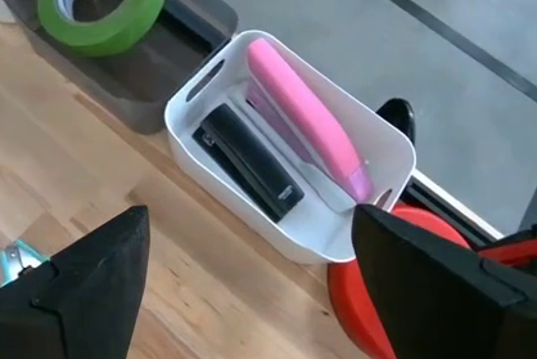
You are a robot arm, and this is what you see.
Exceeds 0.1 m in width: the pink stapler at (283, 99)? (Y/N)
N.
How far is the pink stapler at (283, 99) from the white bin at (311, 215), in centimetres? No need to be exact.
Looks like 12 cm.
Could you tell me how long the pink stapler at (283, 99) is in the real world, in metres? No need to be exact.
Best guess, 0.17 m.
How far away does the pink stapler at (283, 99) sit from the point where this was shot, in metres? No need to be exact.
Close to 0.37 m.
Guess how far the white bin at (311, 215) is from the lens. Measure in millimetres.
It's about 403 mm away.
